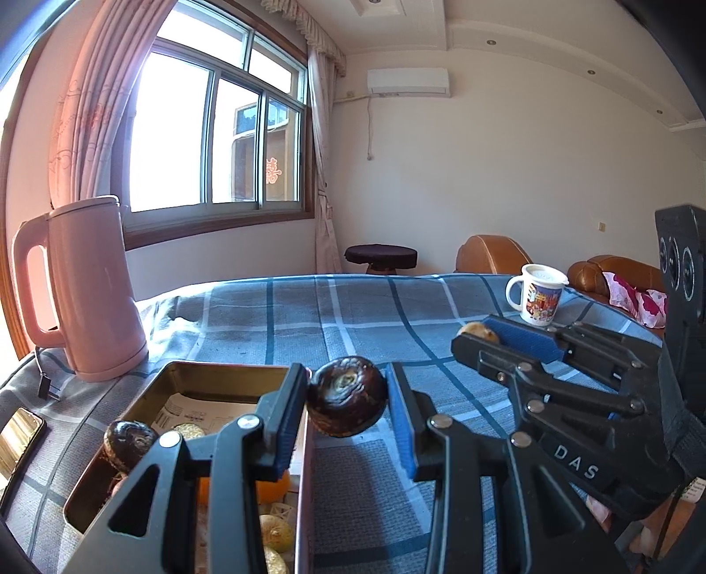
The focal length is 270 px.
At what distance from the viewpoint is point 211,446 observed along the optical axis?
6.9 cm

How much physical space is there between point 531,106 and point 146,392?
10.468 feet

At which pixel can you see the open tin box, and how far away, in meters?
(212, 373), 0.232 meters

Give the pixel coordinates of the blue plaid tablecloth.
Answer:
(335, 318)

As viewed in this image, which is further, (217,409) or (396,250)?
(396,250)

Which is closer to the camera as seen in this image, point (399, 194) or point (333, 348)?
point (333, 348)

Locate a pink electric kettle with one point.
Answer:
[88,287]

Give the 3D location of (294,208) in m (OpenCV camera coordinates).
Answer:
(-0.436, -0.804, 2.201)

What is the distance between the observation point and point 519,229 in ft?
6.962

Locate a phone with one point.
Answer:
[17,436]

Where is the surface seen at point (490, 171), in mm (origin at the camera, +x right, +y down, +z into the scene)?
(1356, -1218, 2041)

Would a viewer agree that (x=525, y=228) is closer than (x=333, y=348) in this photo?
No

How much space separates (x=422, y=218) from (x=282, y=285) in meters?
2.271

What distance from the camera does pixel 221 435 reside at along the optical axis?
7.0 cm

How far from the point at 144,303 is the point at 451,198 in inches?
98.69

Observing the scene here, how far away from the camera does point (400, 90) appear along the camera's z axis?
6.426 ft

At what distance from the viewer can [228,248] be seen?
145.0 cm

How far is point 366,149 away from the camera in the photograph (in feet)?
7.696

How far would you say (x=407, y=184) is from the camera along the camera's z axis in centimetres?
234.8

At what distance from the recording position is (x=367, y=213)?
2.548 metres

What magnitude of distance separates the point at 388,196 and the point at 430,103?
1088 millimetres
